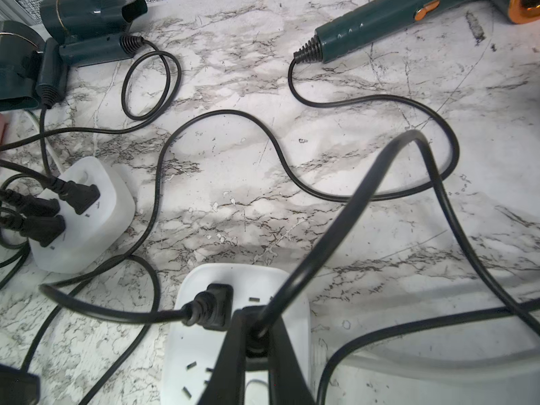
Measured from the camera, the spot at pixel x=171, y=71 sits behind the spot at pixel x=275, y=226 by 11.1 centimeters.
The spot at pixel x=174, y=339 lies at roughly 16.0 centimeters from the camera.
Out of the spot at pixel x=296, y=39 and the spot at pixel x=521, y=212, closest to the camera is the spot at pixel x=521, y=212.
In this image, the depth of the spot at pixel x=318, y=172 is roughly 21.7 centimeters.
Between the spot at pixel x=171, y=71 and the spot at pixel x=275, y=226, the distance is 26.9 centimeters.
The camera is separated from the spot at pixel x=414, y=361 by 15.5 centimeters.
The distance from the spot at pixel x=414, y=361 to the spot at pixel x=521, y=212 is 12.7 centimeters.
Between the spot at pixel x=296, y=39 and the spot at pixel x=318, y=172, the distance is 18.4 centimeters.
